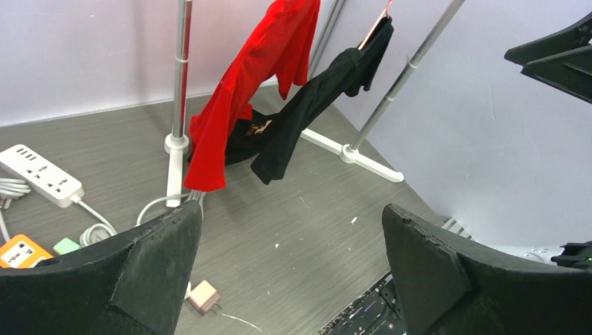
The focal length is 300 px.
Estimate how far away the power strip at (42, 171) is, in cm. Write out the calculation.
True span ≈ 5.4 cm
Edges: (33, 187), (49, 162)
Span in pixels = √((49 - 33)² + (187 - 162)²) = 30 px
Distance from the camera = focal length · true span / span in pixels = 300 · 5.4 / 30 = 54.0 cm
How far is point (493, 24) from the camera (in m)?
0.709
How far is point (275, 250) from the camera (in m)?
0.669
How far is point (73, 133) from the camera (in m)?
0.681
